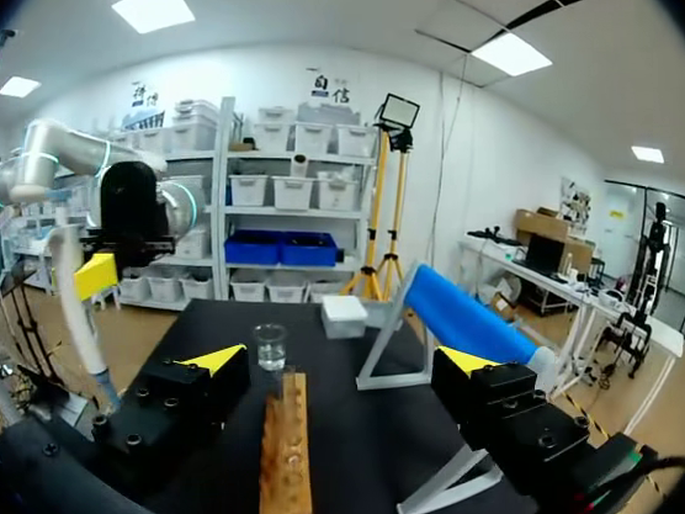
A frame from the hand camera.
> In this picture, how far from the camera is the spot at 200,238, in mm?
1770 mm
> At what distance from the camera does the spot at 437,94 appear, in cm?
228.3 cm
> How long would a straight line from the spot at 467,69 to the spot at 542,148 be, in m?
1.731 m
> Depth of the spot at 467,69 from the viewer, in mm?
2006 mm
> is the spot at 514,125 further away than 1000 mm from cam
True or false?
true
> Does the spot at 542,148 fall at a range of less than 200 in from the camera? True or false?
true
